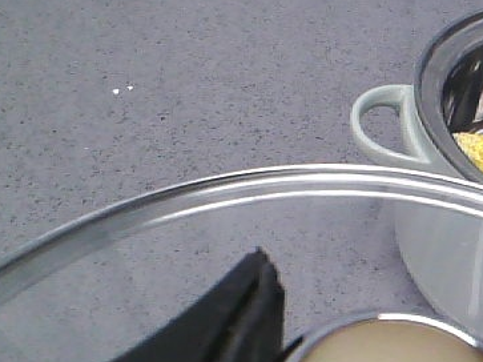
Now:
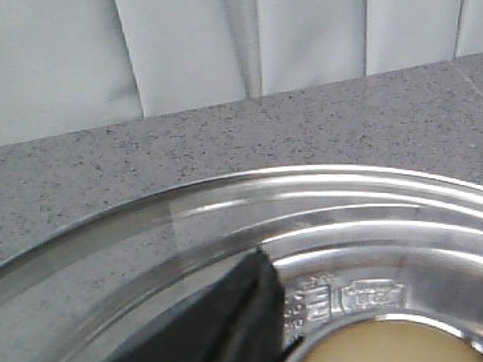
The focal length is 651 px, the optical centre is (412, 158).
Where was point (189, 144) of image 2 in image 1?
[446, 5]
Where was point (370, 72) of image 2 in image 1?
out of view
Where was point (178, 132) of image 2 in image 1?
out of view
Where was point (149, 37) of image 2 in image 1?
out of view
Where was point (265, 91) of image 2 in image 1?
out of view
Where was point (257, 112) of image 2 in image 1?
out of view
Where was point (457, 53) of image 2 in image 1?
out of view
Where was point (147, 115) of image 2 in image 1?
out of view
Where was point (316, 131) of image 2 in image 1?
out of view
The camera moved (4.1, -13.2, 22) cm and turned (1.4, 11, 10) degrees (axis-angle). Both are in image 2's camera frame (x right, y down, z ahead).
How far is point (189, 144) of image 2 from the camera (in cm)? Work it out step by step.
In image 1: (446, 5)
Lens distortion: small
With the camera's turn undone = (446, 5) rotated by (-1.4, -11, -10) degrees = (295, 27)
Disparity in y = 27 - 144 = -117 px
Pixels from centre = 27 - 158 = -131 px
Depth = (focal length * move down - pixels from centre * move ahead) / disparity = (651 * (-13.2) - (-131) * 22) / (-117) = (-8593.2 - (-2882)) / (-117) = -5711.2 / (-117) = 48.8 cm
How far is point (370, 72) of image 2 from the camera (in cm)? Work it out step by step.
In image 1: out of view, so can't triangulate
Estimated depth: about 59.5 cm
